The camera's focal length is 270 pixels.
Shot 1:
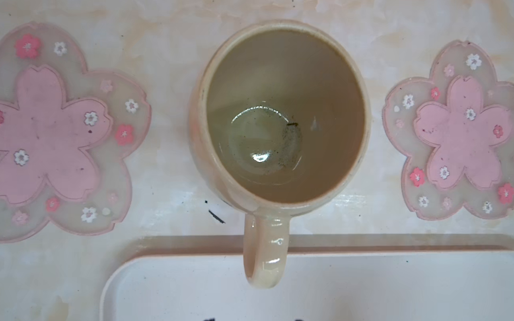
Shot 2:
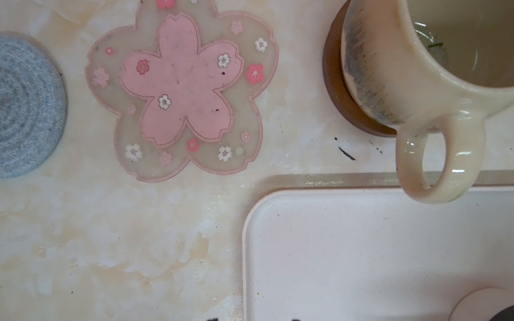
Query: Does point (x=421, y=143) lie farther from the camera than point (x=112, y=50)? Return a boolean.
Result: False
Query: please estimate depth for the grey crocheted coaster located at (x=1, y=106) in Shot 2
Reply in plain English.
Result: I'd say 218mm.
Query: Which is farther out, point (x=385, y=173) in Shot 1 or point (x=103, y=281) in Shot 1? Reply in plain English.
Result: Point (x=385, y=173) in Shot 1 is farther.
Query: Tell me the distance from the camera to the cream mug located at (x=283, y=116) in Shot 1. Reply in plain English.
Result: It's roughly 220mm from the lens.
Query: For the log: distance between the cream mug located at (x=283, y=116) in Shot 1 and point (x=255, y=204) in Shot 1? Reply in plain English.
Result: roughly 108mm
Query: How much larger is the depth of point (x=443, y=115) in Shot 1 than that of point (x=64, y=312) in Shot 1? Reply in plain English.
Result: Looks like 52mm.
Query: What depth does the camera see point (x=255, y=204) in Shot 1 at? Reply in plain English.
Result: Approximately 128mm.
